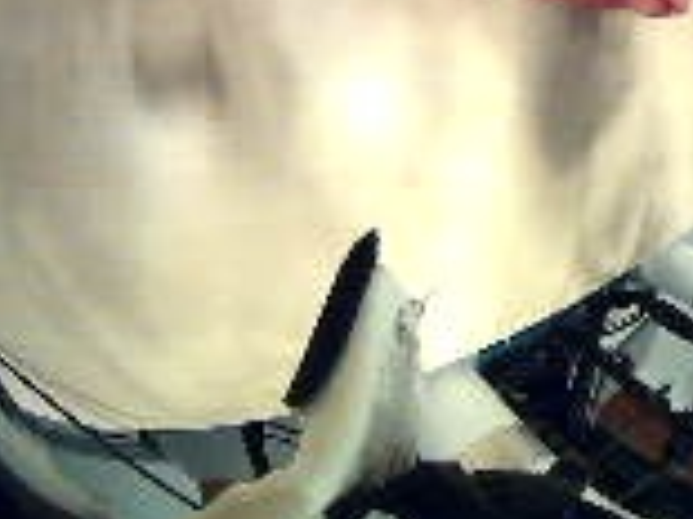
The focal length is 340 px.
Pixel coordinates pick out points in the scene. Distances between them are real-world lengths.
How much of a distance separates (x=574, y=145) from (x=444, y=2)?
0.550ft

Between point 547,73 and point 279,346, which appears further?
point 279,346

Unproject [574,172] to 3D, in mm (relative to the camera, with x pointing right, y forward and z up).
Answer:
(190, 238, 64)

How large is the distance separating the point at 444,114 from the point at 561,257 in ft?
0.674

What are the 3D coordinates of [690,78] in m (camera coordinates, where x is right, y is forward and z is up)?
(0.399, 0.216, 0.186)

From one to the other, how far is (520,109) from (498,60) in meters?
0.042

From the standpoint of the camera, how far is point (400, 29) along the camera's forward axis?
149 millimetres

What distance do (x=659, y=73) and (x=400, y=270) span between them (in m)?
0.326

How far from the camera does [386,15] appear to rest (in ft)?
0.474

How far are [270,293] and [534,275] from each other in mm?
225

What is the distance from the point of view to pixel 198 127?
0.161 metres

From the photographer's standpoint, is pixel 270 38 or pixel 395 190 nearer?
pixel 270 38

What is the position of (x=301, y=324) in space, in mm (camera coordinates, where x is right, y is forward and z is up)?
(-30, 244, -43)

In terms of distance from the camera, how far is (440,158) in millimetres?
200

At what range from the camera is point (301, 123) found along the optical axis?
17.0cm

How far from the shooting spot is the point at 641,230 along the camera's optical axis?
0.330m

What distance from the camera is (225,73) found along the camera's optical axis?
149mm

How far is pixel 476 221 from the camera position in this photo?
0.236m

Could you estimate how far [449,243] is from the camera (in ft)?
0.787

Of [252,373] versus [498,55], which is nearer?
[498,55]

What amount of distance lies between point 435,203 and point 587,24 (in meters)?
0.182

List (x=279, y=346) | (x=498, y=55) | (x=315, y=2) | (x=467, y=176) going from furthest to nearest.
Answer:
(x=279, y=346)
(x=467, y=176)
(x=498, y=55)
(x=315, y=2)

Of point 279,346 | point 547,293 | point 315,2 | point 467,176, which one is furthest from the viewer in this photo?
point 547,293
